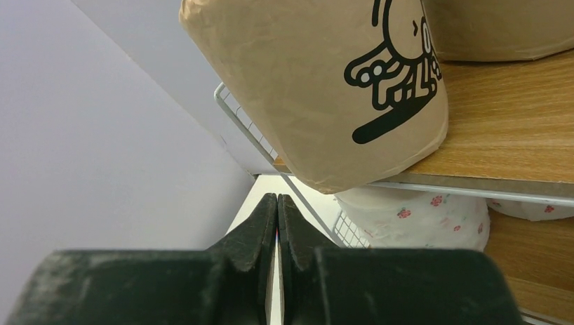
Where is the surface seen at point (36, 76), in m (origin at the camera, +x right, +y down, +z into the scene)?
(-0.520, -0.178, 0.618)

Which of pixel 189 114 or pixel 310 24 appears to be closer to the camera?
pixel 310 24

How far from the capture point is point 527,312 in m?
0.23

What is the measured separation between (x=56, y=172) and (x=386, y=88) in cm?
74.0

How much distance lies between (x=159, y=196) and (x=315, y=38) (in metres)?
0.79

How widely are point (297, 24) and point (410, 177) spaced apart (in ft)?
0.31

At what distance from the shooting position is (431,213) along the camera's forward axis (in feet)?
0.69

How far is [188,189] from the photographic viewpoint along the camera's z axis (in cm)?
86.4

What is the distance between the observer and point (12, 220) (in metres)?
0.58

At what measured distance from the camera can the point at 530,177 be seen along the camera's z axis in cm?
12.1

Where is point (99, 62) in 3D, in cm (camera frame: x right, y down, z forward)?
(-44.2, -23.6, 70.3)

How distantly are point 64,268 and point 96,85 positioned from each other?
81.2 cm

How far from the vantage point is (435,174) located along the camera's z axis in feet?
0.48

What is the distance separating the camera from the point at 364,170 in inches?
5.86

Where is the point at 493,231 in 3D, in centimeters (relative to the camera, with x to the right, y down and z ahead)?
(18.2, 6.1, 26.9)

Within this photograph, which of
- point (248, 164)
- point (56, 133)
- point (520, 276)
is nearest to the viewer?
point (520, 276)

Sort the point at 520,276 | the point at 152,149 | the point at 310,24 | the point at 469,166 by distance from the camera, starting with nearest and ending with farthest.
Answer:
the point at 310,24
the point at 469,166
the point at 520,276
the point at 152,149

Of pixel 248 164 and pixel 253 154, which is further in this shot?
pixel 248 164

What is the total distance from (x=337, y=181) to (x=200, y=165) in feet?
2.60

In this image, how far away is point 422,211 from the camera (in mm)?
209

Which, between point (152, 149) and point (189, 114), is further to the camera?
point (189, 114)

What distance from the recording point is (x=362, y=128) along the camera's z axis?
134 mm

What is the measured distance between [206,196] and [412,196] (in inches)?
30.67
